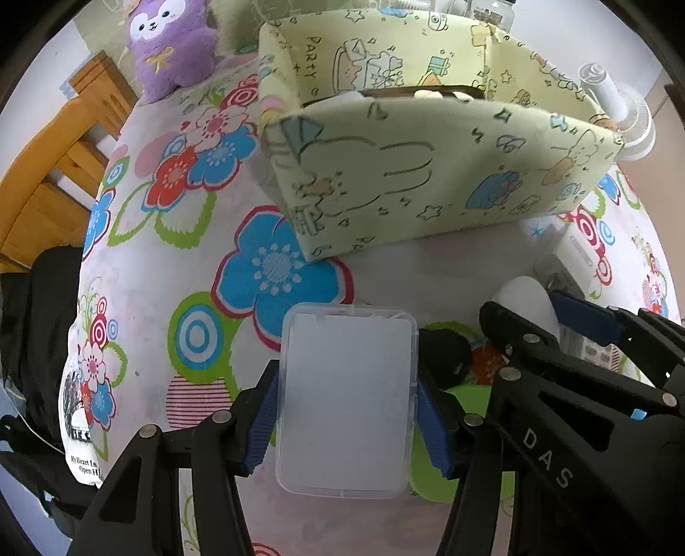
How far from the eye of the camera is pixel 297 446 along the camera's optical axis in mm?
93

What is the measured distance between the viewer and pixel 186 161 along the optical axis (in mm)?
183

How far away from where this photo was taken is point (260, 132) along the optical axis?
0.06 metres

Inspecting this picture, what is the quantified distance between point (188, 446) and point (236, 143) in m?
0.22

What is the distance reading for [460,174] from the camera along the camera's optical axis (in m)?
0.09

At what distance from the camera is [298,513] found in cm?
11.6

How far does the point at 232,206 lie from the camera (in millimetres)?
165

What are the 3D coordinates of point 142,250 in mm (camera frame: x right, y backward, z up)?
(-161, -161, 38)

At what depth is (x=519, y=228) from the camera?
0.15 metres

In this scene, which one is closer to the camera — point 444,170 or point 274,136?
point 274,136

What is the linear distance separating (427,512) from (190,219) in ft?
0.83

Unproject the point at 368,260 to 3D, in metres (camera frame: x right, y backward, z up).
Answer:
(0.014, -0.151, 0.022)

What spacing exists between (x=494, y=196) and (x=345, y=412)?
122 millimetres

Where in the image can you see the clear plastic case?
(347, 400)

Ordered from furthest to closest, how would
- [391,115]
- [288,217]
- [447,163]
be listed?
[288,217] > [447,163] > [391,115]

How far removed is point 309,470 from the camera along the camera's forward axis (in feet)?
0.29

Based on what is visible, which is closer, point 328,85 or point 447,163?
point 447,163

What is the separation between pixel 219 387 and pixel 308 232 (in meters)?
0.10
